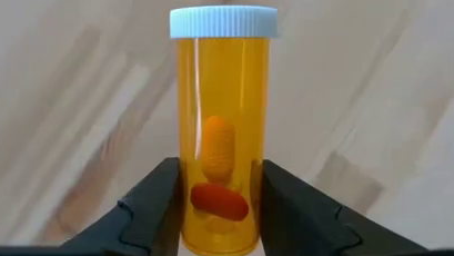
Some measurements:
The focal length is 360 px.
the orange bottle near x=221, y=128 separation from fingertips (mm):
25
